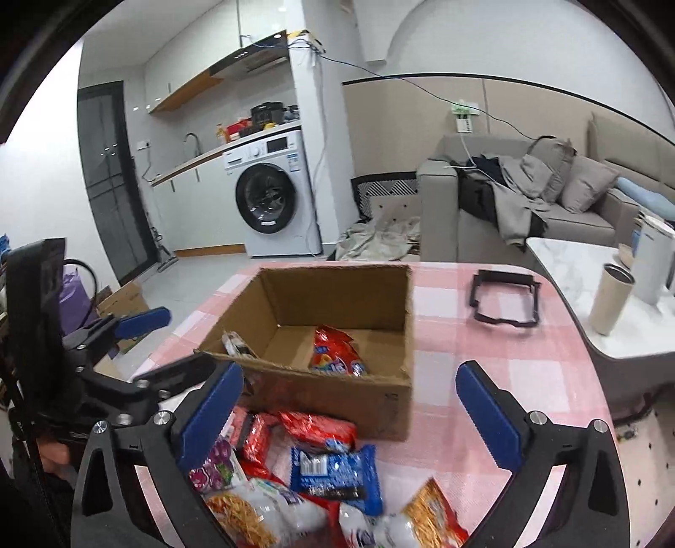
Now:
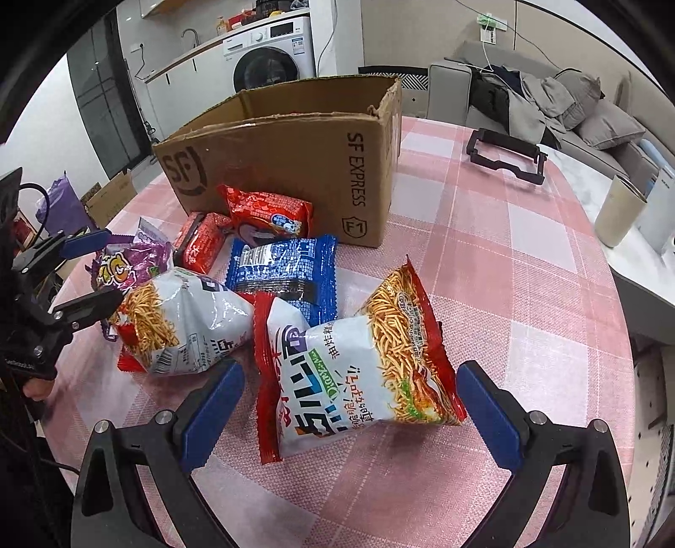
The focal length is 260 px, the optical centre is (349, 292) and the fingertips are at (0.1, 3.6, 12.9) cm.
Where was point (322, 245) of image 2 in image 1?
[366, 456]
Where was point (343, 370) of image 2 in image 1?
out of view
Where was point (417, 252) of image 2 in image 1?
[436, 439]
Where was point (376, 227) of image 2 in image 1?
[405, 431]
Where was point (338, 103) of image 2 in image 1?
[358, 299]
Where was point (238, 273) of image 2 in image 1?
[303, 479]
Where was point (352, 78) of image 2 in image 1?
[368, 269]
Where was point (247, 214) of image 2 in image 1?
[303, 437]
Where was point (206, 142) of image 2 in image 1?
[256, 375]
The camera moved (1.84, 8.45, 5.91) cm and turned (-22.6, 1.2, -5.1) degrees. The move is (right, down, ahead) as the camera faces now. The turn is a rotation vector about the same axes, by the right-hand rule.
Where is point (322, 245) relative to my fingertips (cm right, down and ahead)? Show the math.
Match in image 1: (366, 456)
Lens distortion: too large to triangulate
Depth by eye ~ 16.3 cm
Right of the camera = (x - centre x) * depth / focal length = (322 - 349) * 16.3 / 260 = -1.7 cm
Down from the camera = (y - centre y) * depth / focal length = (245 - 292) * 16.3 / 260 = -2.9 cm
From the fingertips = (right, down, depth) - fingertips = (-1.7, -2.9, 16.3) - (0.1, 3.6, 12.9) = (-1.8, -6.5, 3.4) cm
Is that point where the fingertips would close? no
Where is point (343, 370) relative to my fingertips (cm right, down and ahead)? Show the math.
Match in image 1: out of view, so can't triangulate
Depth by eye ~ 9.1 cm
Right of the camera = (x - centre x) * depth / focal length = (343 - 349) * 9.1 / 260 = -0.2 cm
Down from the camera = (y - centre y) * depth / focal length = (370 - 292) * 9.1 / 260 = 2.7 cm
From the fingertips = (right, down, depth) - fingertips = (-0.2, 2.7, 9.1) - (0.1, 3.6, 12.9) = (-0.3, -0.9, -3.8) cm
Is that point where the fingertips would close? maybe
